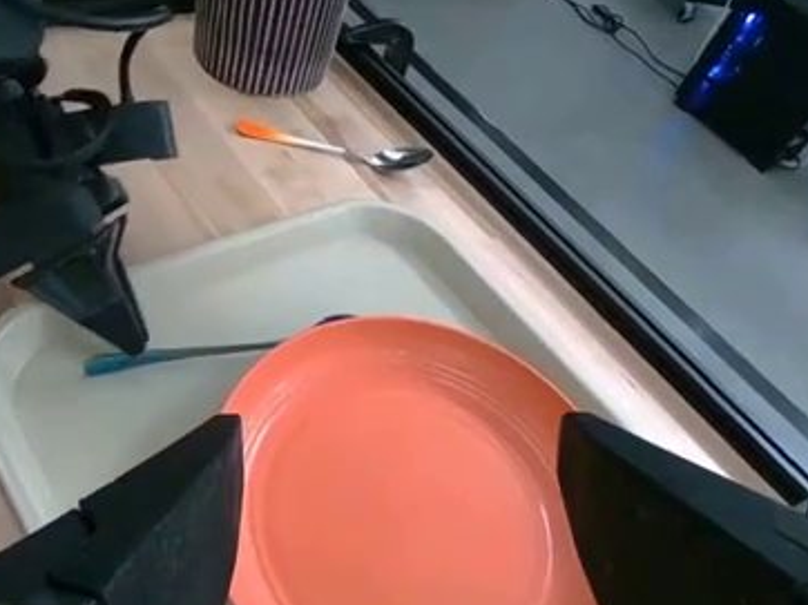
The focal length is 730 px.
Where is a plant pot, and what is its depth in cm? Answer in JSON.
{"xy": [266, 12], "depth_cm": 63.7}
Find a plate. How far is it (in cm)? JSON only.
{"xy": [409, 594], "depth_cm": 40.7}
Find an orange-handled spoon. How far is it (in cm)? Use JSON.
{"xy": [396, 159], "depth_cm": 67.2}
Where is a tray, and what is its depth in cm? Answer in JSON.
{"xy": [351, 260], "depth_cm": 57.8}
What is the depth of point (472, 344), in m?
0.524
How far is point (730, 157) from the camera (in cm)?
307.0
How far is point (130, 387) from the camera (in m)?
0.455
